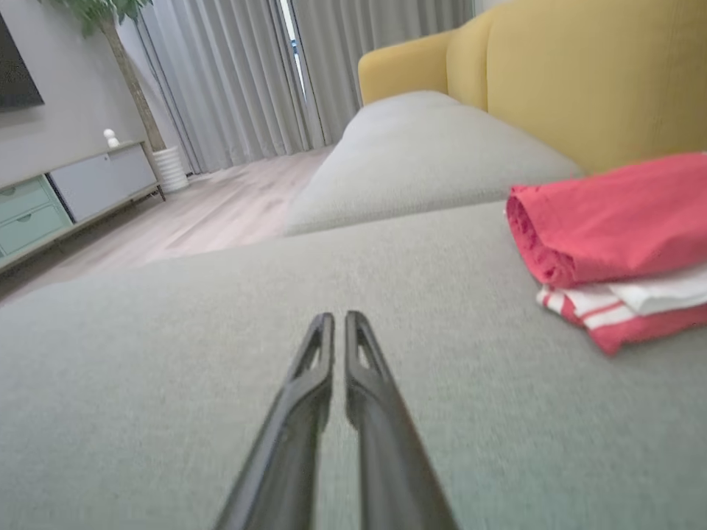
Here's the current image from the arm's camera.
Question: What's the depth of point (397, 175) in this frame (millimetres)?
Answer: Approx. 701 mm.

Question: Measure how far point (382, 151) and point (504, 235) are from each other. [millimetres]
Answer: Approx. 578 mm.

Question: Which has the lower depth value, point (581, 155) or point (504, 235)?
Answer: Point (504, 235).

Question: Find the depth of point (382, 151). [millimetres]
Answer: Approx. 869 mm.

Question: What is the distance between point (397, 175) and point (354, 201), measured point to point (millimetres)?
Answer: Approx. 102 mm.

